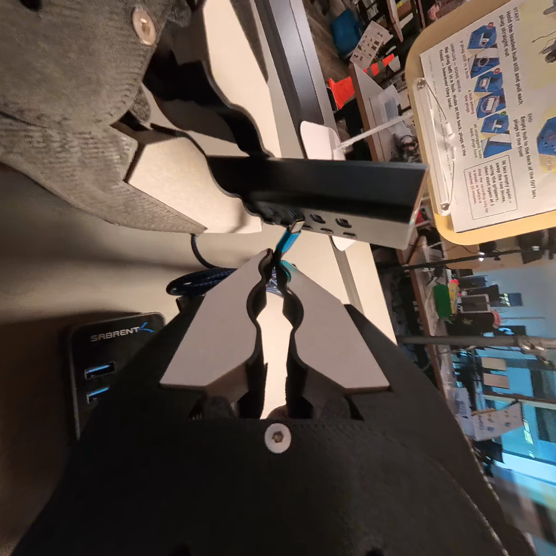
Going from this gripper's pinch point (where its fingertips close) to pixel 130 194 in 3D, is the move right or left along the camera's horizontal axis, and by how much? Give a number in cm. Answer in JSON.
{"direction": "left", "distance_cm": 4.6}

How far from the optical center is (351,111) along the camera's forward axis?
1476 mm

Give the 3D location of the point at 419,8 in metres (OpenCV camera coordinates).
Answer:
(2.144, -4.089, 3.536)

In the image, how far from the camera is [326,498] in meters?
0.043

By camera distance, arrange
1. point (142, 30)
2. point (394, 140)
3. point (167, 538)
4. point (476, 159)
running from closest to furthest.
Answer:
point (167, 538) → point (142, 30) → point (476, 159) → point (394, 140)

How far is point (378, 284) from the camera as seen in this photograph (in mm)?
574

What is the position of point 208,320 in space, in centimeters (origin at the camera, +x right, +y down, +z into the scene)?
(-2.6, 1.6, 8.6)

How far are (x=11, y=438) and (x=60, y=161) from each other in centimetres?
14.5

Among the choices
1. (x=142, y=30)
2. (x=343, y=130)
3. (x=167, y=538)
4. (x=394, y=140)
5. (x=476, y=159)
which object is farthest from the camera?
(x=343, y=130)

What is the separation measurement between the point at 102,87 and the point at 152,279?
13.9 centimetres

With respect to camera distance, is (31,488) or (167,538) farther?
(31,488)

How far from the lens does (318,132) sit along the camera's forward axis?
0.421 m

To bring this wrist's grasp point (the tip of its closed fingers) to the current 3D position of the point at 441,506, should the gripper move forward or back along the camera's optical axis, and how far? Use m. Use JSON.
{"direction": "back", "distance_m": 0.112}

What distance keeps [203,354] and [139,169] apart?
62 millimetres

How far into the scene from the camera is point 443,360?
6.225 ft

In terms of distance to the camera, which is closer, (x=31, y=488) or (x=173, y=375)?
(x=173, y=375)

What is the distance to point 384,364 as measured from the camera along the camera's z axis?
7.2cm

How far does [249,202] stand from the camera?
0.130m

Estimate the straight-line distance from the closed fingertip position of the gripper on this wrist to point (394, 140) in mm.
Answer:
2207

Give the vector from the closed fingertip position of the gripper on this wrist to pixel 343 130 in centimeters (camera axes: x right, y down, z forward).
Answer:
(85.0, -191.5, 289.0)

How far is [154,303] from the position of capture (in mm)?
175

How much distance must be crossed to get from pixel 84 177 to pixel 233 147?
23.0cm

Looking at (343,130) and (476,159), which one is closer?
(476,159)

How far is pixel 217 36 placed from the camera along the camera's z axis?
0.261ft

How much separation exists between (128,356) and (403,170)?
6.62 inches

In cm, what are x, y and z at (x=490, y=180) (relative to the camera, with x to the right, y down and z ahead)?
(33.0, -15.2, 36.3)

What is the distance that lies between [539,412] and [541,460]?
3.001 feet
